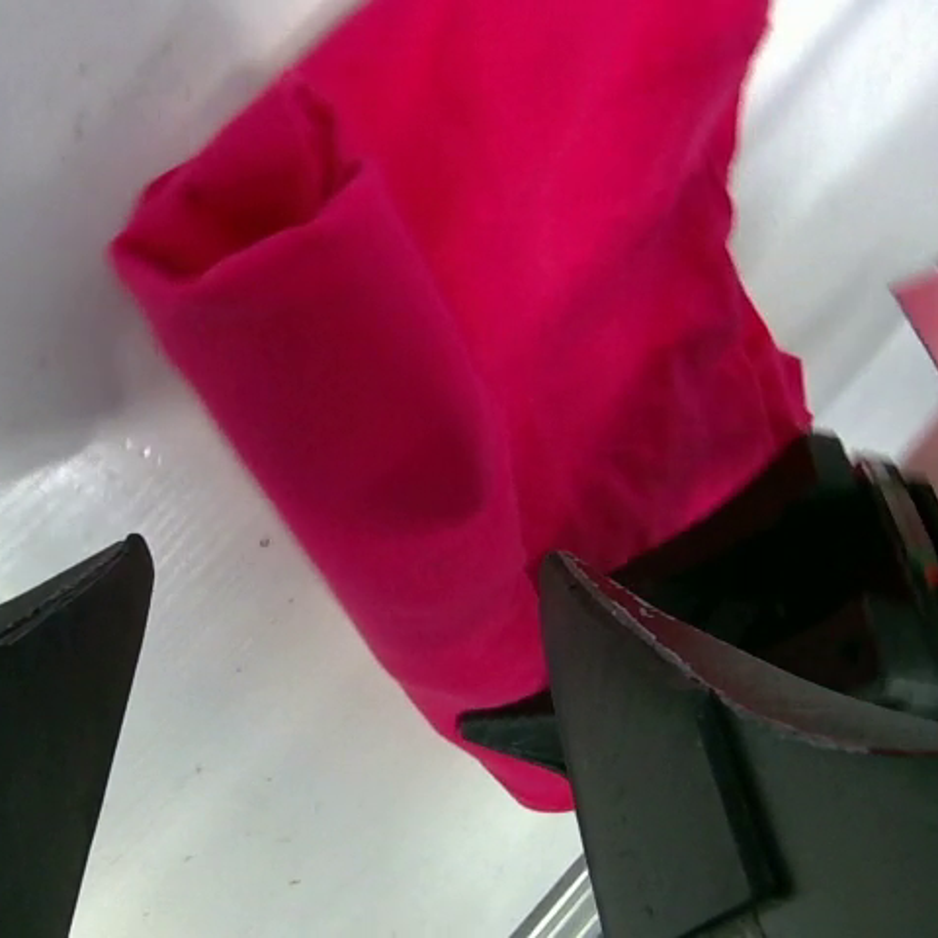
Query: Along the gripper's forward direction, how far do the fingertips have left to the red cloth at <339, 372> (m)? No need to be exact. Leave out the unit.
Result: 0.04
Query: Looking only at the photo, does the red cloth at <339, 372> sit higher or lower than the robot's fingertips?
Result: higher
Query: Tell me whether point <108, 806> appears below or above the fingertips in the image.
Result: below
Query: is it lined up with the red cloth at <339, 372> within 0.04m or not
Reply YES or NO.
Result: YES
